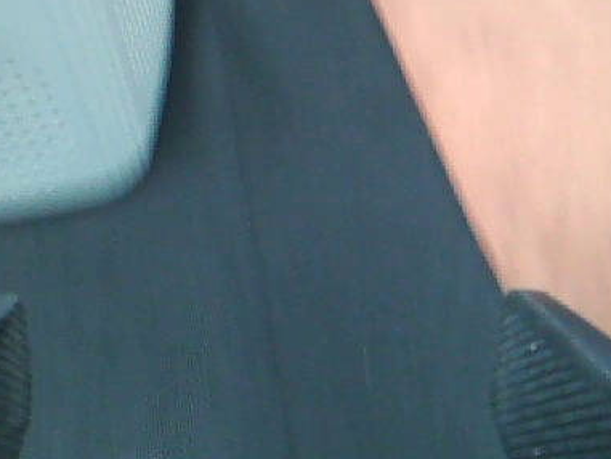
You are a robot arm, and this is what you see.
Pick the farther one: the point at (84, 124) or the point at (0, 334).

the point at (84, 124)

Report the depth value at the point at (531, 101).

50.8 cm

Depth of the point at (270, 222) from the viewer?

46.6 cm

Range to the point at (579, 23)?

54.8 cm

the depth at the point at (600, 270)?

43.5 cm

Guess how far the point at (135, 267) is from the lens.

45.4 cm

